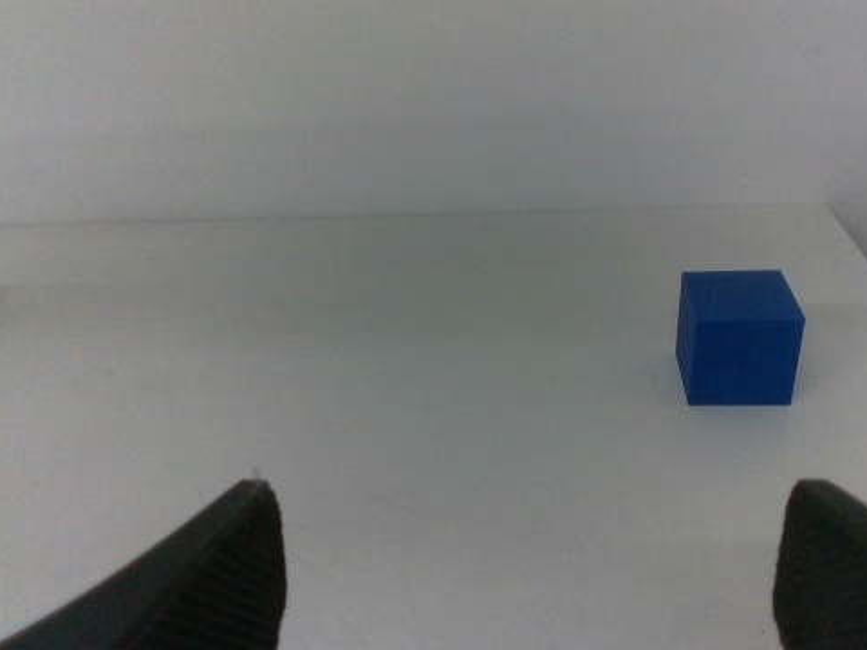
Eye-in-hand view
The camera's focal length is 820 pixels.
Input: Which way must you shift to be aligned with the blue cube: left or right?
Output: Right
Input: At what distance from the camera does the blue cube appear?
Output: 0.388 m
